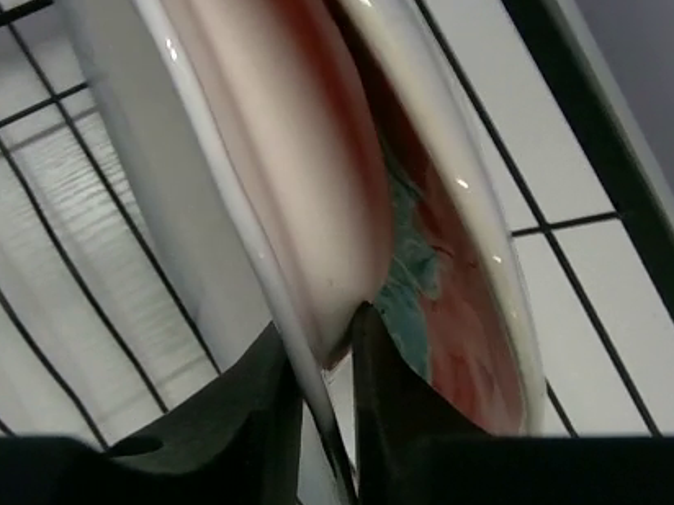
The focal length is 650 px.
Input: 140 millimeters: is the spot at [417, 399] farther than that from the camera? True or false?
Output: false
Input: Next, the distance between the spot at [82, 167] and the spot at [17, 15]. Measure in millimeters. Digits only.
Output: 74
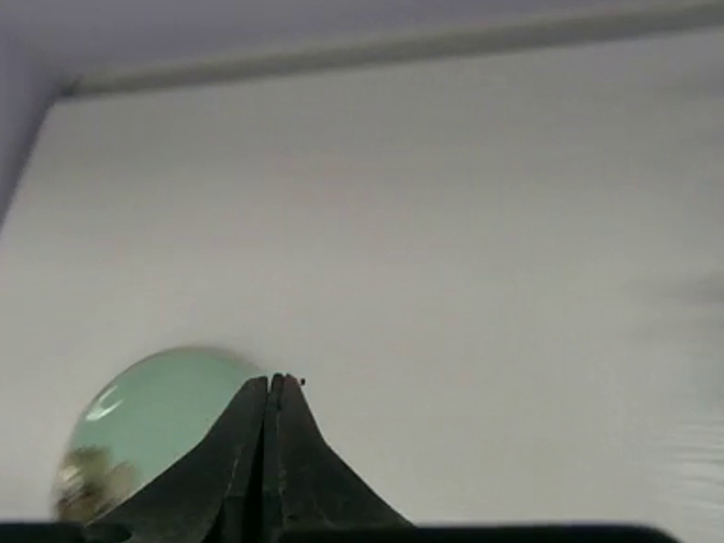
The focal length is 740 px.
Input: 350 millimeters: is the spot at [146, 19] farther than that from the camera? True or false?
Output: true
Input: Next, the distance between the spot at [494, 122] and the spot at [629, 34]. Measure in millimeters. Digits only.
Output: 120
